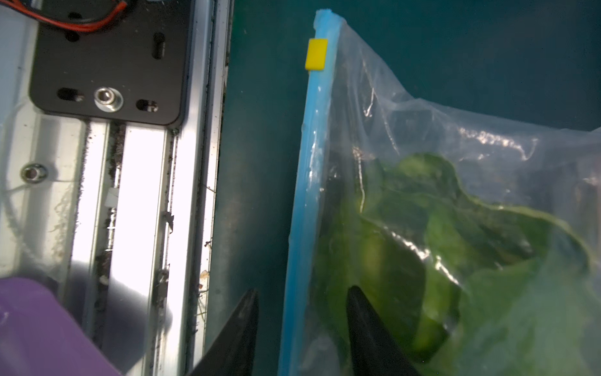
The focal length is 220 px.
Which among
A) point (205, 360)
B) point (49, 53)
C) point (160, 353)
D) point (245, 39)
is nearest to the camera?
point (205, 360)

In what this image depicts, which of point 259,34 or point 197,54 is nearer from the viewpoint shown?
point 197,54

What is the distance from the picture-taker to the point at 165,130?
129 mm

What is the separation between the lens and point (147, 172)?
0.416ft

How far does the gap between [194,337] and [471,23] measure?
0.367 m

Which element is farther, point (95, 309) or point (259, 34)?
point (259, 34)

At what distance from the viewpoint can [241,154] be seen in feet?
0.502

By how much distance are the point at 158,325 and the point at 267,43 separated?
0.191m

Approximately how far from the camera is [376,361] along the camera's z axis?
6.6 centimetres

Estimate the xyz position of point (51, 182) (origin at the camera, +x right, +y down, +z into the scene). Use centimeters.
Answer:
(-13.0, -0.3, 11.1)

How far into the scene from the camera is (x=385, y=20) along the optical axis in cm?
19.0

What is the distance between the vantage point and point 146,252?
0.424 ft

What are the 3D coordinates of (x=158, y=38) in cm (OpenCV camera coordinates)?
(-8.4, -8.2, 12.3)

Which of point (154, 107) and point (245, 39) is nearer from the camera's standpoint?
point (154, 107)

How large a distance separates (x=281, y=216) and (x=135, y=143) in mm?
100

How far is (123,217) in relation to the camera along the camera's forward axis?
12.4 cm

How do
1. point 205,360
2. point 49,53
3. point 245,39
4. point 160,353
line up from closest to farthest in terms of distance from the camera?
point 205,360
point 49,53
point 160,353
point 245,39

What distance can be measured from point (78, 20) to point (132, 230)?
0.351ft

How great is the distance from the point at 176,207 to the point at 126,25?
100mm

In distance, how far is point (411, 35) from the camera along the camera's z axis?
0.654ft

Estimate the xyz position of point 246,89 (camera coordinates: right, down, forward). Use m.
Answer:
(-0.039, -0.067, 0.155)

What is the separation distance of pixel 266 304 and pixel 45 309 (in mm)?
111

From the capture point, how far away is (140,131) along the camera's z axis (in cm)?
12.6
